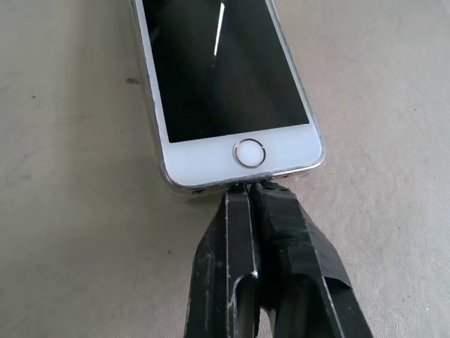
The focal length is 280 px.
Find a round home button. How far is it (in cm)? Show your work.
Position in the image: (249, 153)
Endpoints: (234, 153), (265, 153)
Size in the image = 265 - 234 = 31 px
True size: about 1.1 cm
Distance from the camera = focal length * true size / size in the image = 280 * 1.1 / 31 = 9.9 cm
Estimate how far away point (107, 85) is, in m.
0.110
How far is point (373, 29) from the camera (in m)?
0.151
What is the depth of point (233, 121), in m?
0.097
